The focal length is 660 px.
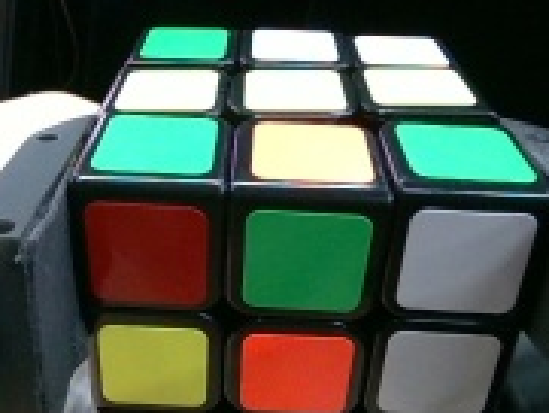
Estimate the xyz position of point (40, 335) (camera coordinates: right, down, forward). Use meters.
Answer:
(-0.027, 0.015, 0.075)

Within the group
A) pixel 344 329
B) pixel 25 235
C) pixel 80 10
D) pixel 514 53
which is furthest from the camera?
pixel 80 10

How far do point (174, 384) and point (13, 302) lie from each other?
32 millimetres

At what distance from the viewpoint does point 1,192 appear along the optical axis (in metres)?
0.079

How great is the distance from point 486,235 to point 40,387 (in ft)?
0.187

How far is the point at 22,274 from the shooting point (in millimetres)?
71

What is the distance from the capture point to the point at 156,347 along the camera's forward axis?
93 mm

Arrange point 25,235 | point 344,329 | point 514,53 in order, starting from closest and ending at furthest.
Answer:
point 25,235, point 344,329, point 514,53

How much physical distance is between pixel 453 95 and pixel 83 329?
64 millimetres

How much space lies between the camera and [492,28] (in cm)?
116.2

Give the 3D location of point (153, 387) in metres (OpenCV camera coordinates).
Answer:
(-0.018, 0.026, 0.096)

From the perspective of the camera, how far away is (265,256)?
0.281 feet

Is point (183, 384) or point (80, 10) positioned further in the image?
point (80, 10)

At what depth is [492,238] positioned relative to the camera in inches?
3.35

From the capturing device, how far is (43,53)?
153.6 cm

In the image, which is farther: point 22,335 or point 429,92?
point 429,92

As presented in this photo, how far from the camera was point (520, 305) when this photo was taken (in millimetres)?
91

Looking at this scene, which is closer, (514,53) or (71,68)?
(514,53)

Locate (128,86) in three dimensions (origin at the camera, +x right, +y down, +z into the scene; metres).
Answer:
(-0.023, -0.019, 0.102)

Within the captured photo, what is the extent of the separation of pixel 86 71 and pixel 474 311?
1534mm

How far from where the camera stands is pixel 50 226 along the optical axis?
0.076 m

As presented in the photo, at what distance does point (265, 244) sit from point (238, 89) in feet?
0.093

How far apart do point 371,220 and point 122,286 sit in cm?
3.4
